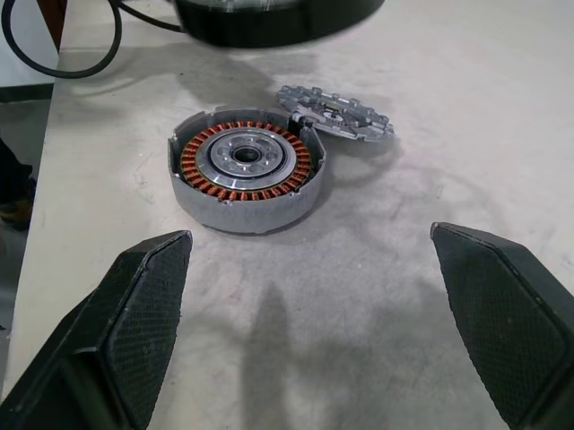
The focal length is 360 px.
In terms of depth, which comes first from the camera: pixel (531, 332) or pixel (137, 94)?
pixel (531, 332)
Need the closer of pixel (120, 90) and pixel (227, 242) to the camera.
pixel (227, 242)
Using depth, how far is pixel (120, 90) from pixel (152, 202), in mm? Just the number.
151
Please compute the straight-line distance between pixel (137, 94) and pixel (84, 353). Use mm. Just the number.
298
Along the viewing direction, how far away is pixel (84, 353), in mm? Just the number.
55
